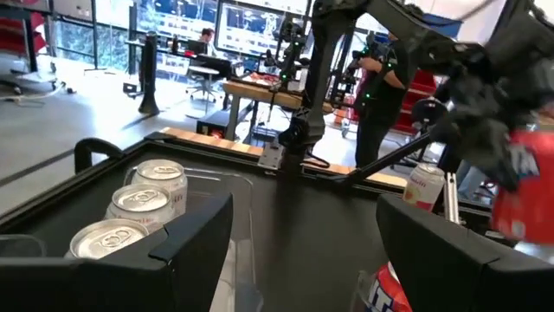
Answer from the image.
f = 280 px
How much more must the gripper move forward for its fingers to be level with the red soda can at (x=528, y=148)?
A. 10.6 cm
B. 5.1 cm
C. 22.0 cm
D. 2.4 cm
Answer:
C.
lateral delta fingertips to the red soda can at (x=528, y=148)
A. left: 28.5 cm
B. right: 28.5 cm
Answer:
B.
